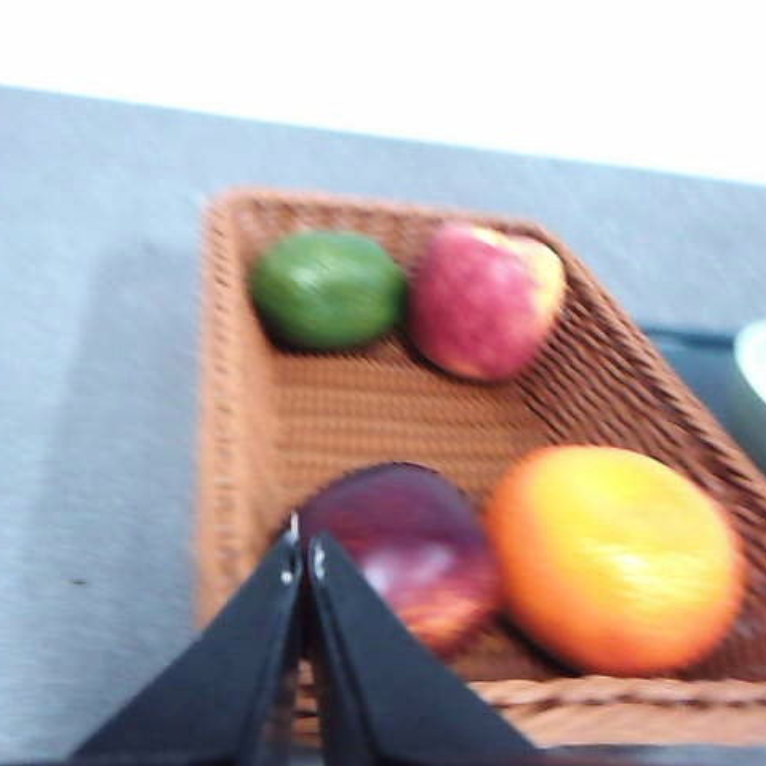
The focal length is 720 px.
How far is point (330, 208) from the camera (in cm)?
39.4
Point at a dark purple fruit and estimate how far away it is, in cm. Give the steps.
Location: (406, 552)
Opposite edges: (343, 476), (491, 613)
Size in pixels = √((491 - 343)² + (613 - 476)²) = 202 px
Physical size ≈ 5.7 cm
Distance from the camera = focal length × physical size / size in pixels = 720 × 5.7 / 202 = 20.3 cm
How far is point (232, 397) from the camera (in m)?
0.25
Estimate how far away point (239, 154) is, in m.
0.61
